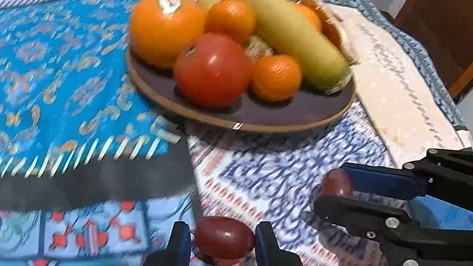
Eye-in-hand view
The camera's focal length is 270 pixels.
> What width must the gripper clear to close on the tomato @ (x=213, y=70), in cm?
4.6 centimeters
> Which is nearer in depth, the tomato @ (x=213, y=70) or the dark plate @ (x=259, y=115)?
The tomato
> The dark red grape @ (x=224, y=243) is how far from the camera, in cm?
11.4 centimeters
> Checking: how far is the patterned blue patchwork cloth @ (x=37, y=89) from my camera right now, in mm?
168 millimeters
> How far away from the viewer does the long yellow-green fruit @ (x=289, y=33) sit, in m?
0.177 meters
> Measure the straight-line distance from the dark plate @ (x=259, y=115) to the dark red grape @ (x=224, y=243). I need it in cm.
9.9 centimeters
